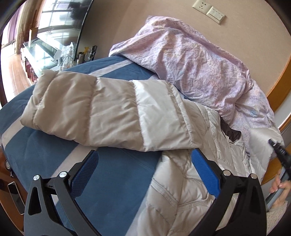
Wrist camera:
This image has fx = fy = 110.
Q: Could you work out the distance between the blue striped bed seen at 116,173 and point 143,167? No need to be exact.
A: 5 cm
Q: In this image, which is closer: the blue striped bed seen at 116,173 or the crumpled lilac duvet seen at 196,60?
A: the blue striped bed
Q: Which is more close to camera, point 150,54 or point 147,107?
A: point 147,107
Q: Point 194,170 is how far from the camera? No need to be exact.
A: 19 cm
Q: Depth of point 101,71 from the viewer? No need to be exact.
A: 30 cm
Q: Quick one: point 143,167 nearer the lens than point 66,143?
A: no
